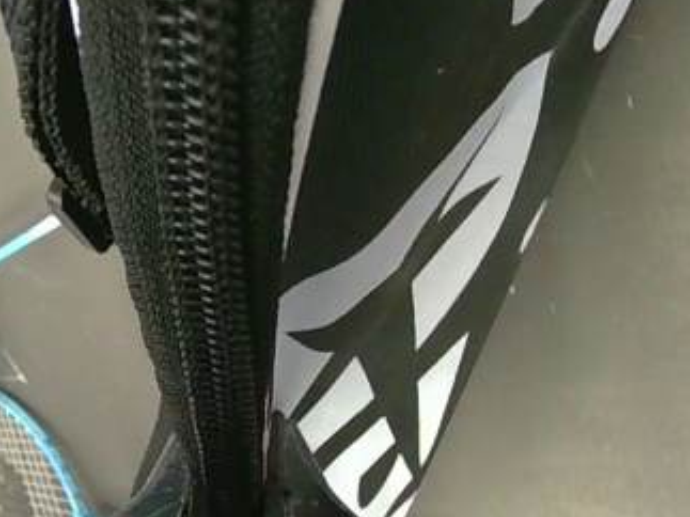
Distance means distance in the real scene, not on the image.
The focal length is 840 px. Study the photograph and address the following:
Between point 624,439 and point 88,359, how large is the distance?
1.024 ft

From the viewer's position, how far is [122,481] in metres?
0.518

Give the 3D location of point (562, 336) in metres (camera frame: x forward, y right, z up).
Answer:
(0.306, 0.077, -0.028)

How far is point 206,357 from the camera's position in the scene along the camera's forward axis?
0.092 meters

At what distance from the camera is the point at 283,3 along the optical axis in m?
0.070

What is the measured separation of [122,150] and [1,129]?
412 millimetres

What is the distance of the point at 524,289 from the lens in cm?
30.8

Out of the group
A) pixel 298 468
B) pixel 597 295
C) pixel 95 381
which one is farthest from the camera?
pixel 95 381

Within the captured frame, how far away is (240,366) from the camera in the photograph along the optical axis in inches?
3.67

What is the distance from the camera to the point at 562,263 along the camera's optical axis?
29.6 centimetres

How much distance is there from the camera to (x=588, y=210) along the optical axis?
0.284 metres

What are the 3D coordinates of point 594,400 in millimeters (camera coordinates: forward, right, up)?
(309, 90, -52)

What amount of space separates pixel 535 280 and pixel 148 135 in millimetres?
245

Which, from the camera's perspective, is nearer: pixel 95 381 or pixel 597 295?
pixel 597 295

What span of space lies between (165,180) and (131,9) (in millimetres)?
16

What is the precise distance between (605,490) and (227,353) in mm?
265

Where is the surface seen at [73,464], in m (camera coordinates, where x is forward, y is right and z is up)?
(0.545, -0.184, -0.140)

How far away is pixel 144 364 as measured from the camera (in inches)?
18.01

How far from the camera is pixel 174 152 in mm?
76

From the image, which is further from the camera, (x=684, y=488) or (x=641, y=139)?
(x=684, y=488)

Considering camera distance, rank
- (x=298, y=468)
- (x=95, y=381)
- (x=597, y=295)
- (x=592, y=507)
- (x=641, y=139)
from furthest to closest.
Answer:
(x=95, y=381), (x=592, y=507), (x=597, y=295), (x=641, y=139), (x=298, y=468)

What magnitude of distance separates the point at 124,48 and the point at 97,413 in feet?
1.533
